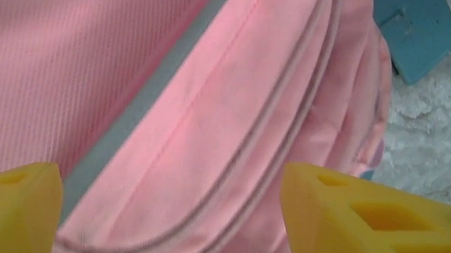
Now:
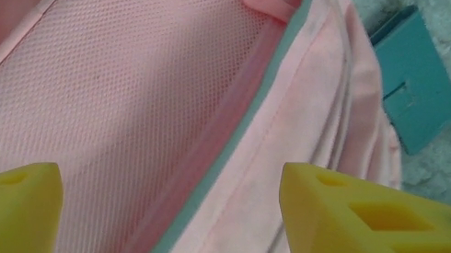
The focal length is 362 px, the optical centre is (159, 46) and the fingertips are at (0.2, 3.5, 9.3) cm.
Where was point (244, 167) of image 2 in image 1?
[224, 48]
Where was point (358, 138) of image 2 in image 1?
[347, 47]
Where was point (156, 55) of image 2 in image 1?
out of view
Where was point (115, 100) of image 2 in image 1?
out of view
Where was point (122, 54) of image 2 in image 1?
out of view
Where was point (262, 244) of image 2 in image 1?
[244, 124]
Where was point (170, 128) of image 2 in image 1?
[149, 13]
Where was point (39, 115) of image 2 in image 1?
out of view
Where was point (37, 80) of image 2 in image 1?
out of view
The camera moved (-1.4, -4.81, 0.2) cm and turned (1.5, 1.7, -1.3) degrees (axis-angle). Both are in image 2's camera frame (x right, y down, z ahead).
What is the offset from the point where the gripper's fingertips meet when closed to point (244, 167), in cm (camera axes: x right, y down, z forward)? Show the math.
Same point in image 1: (224, 48)
Lens distortion: small
Corrected for the turn = (224, 48) rotated by (-1.5, -1.7, 1.3) degrees = (213, 59)
Disparity in y = 59 − 167 = -108 px
Pixels from centre = 59 − 46 = 13 px
Depth = (focal length × move down − pixels from centre × move ahead) ÷ disparity = (362 × (-4.81) − 13 × 0.2) ÷ (-108) = (-1741.22 − 2.6) ÷ (-108) = -1743.82 ÷ (-108) = 16.1 cm
Right of the camera = (x − centre x) × depth ÷ focal length = (244 − 159) × 16.1 ÷ 362 = 3.8 cm
Down from the camera = (y − centre y) × depth ÷ focal length = (167 − 46) × 16.1 ÷ 362 = 5.4 cm
Offset = (right, down, depth) − fingertips = (3.8, 5.4, 16.1) − (0.2, 3.5, 9.3) = (3.6, 1.9, 6.8) cm
Between the fingers? no
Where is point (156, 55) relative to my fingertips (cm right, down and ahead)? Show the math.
Same point in image 1: out of view, so can't triangulate
Estimated depth ≈ 17.0 cm
Right of the camera = (x − centre x) × depth ÷ focal length = (156 − 159) × 17.0 ÷ 362 = -0.1 cm
Down from the camera = (y − centre y) × depth ÷ focal length = (55 − 46) × 17.0 ÷ 362 = 0.4 cm
Offset = (right, down, depth) − fingertips = (-0.1, 0.4, 17.0) − (0.2, 3.5, 9.3) = (-0.3, -3.1, 7.7) cm
Between the fingers? no
